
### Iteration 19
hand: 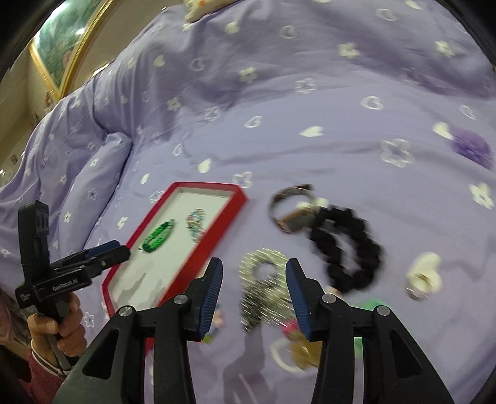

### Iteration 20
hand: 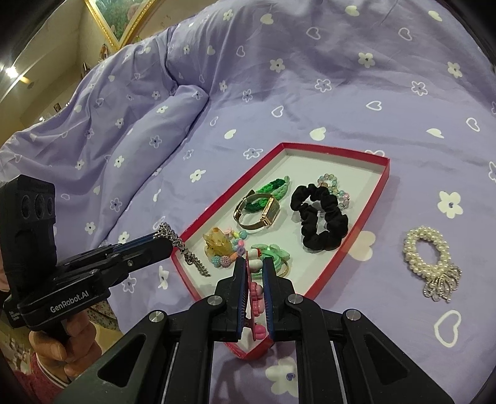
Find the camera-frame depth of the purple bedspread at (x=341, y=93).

~0.34 metres

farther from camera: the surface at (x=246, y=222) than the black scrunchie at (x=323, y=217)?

Yep

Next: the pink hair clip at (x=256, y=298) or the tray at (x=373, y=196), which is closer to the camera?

The pink hair clip

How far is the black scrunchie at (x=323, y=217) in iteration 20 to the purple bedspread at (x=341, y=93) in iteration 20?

~0.33 metres

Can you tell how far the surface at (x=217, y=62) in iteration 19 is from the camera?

~0.36 metres

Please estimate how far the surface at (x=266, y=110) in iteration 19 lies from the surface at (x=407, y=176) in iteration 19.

~0.30 metres

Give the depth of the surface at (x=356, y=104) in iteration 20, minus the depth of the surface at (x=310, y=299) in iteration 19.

0.23 metres

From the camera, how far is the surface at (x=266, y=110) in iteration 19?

~0.36 metres

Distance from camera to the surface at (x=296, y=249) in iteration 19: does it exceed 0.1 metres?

Yep

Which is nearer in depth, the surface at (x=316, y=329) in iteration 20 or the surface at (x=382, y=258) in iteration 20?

The surface at (x=316, y=329) in iteration 20

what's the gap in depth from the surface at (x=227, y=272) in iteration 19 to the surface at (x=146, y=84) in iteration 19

~0.21 metres

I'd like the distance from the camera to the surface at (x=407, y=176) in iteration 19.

~0.17 metres

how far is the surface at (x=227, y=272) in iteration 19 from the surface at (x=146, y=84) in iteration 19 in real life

~0.60 metres

